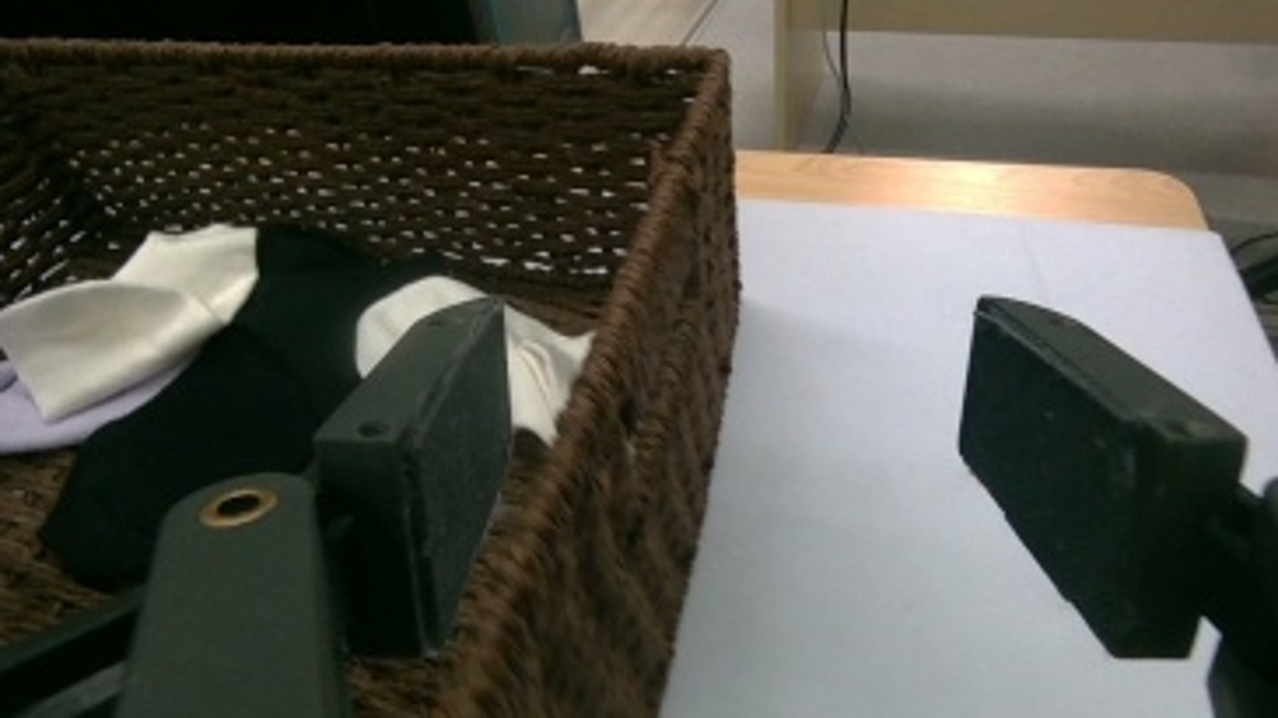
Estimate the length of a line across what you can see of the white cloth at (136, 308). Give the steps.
Real size ≈ 4.3 cm
Edge pixels: (119, 274), (166, 368)
Size in the image = √((166 − 119)² + (368 − 274)²) = 105 px
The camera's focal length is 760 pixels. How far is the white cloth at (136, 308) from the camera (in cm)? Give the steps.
Distance from the camera = focal length × real size / size in the image = 760 × 4.3 / 105 = 31.1 cm
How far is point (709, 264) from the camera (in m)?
0.26
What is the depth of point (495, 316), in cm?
9.4
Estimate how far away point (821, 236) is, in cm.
39.2
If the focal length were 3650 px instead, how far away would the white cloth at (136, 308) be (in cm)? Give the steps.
Distance from the camera = focal length × real size / size in the image = 3650 × 4.3 / 105 = 149.5 cm
